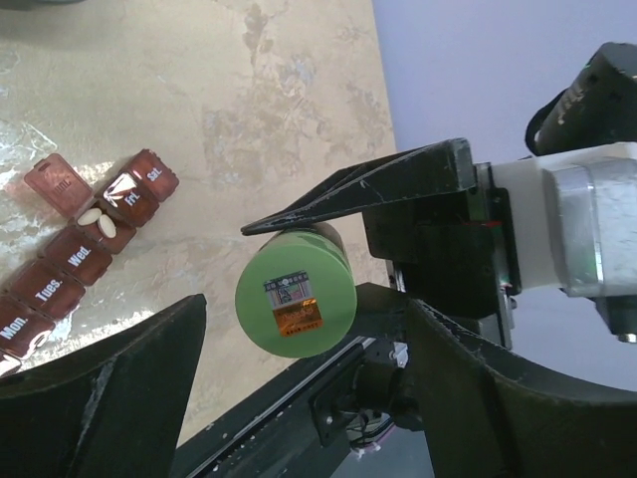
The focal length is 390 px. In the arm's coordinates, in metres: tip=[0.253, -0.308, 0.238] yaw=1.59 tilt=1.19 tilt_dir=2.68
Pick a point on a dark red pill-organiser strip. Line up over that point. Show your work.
Dark red pill-organiser strip: pixel (45, 291)
Spot straight below the gripper: (284, 305)
Offset right in the picture ≈ -0.032 m
Offset up in the picture ≈ 0.005 m
Picture right, in the arm's axes = (cos(yaw), sin(yaw)) = (cos(1.59), sin(1.59)) = (-0.019, 1.000)
Picture up, in the arm's axes = (-sin(yaw), cos(yaw)) = (-1.000, -0.019)
Move = offset right · picture right + offset up · picture up = -0.032 · (-0.019, 1.000) + 0.005 · (-1.000, -0.019) = (-0.004, -0.032) m
Goal = tip + move = (0.253, -0.308) + (-0.004, -0.032) = (0.249, -0.340) m
Length of the move = √((-0.004)² + (-0.032)²) = 0.032 m
Lined up already (within 0.02 m)? 0.032 ≥ 0.02, so no
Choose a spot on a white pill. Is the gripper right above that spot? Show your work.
White pill: pixel (105, 223)
Spot straight below the gripper: (284, 305)
Offset right in the picture ≈ 0.007 m, after correcting for the viewing angle (in raw pixels, the point is left of the landing spot)
Offset up in the picture ≈ 0.057 m
Picture right, in the arm's axes = (cos(yaw), sin(yaw)) = (cos(1.59), sin(1.59)) = (-0.019, 1.000)
Picture up, in the arm's axes = (-sin(yaw), cos(yaw)) = (-1.000, -0.019)
Move = offset right · picture right + offset up · picture up = 0.007 · (-0.019, 1.000) + 0.057 · (-1.000, -0.019) = (-0.057, 0.006) m
Goal = tip + move = (0.253, -0.308) + (-0.057, 0.006) = (0.196, -0.302) m
Length of the move = √((-0.057)² + 0.006²) = 0.057 m
Lined up (within 0.02 m)? 0.057 ≥ 0.02, so no
